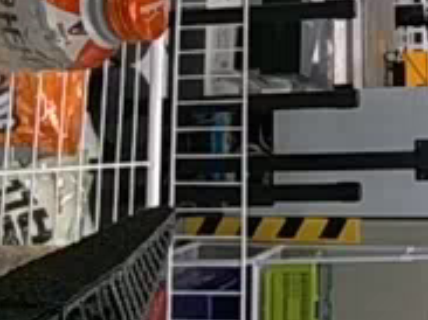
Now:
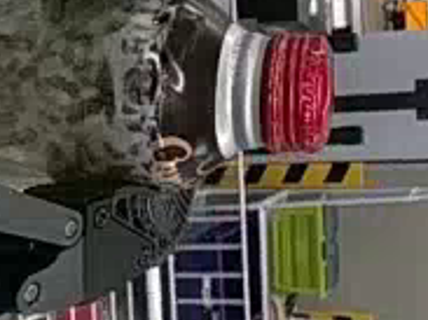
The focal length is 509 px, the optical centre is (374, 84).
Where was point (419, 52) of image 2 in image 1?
[419, 112]
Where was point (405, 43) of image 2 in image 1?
[405, 101]
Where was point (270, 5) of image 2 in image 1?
[273, 59]
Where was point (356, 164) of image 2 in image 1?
[353, 220]
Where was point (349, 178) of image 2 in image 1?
[345, 234]
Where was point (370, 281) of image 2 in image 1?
out of view
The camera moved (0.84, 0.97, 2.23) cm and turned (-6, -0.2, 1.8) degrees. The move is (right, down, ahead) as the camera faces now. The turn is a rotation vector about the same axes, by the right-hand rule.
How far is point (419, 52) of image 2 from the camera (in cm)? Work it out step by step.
In image 1: (419, 112)
Lens distortion: small
Corrected for the turn = (419, 112) rotated by (6, 0.2, -1.8) degrees = (421, 57)
Parallax in y = 57 − 52 = 5 px, too small to triangulate
Depth ≈ 218.1 cm
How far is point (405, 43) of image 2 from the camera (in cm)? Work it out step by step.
In image 1: (405, 101)
Lens distortion: small
Corrected for the turn = (405, 101) rotated by (6, 0.2, -1.8) degrees = (407, 47)
Parallax in y = 47 − 43 = 4 px, too small to triangulate
Depth ≈ 219.4 cm
